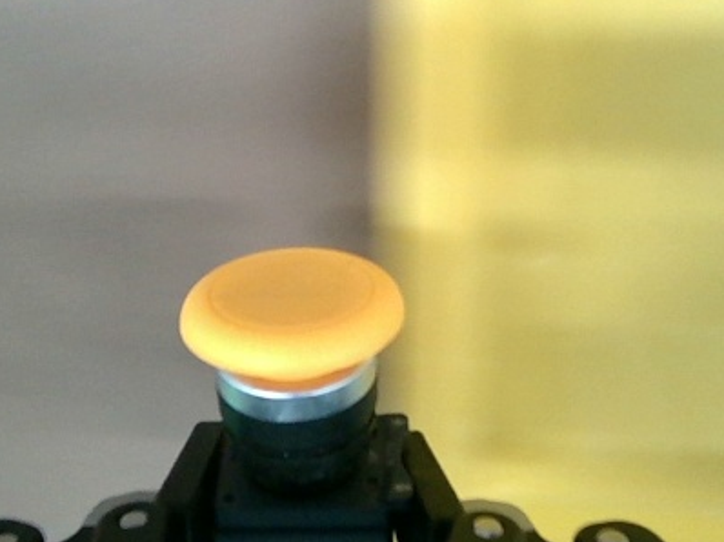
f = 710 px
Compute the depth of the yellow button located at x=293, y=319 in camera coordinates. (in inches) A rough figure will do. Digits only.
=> 5
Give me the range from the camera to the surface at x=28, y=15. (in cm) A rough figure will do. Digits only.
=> 18
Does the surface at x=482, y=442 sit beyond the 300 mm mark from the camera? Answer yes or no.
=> No
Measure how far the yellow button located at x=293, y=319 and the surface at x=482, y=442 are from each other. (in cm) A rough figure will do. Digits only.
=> 13
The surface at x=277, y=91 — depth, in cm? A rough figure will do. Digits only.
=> 18
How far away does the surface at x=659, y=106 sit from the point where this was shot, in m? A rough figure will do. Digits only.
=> 0.17
